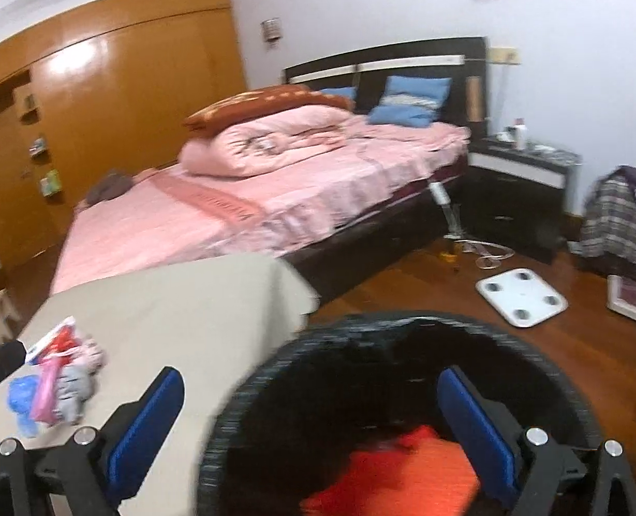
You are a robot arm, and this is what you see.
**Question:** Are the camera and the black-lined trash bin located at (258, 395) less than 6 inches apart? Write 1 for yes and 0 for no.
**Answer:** 0

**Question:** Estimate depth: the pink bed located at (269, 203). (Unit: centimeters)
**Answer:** ~97.3 centimeters.

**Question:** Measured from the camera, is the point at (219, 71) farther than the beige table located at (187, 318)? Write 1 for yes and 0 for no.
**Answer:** 1

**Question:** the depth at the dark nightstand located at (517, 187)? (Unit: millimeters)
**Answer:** ~1148 millimeters.

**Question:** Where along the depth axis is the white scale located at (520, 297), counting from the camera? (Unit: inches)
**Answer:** ~39.6 inches.

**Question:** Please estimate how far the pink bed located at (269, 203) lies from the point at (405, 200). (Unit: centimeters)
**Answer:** ~60.9 centimeters.

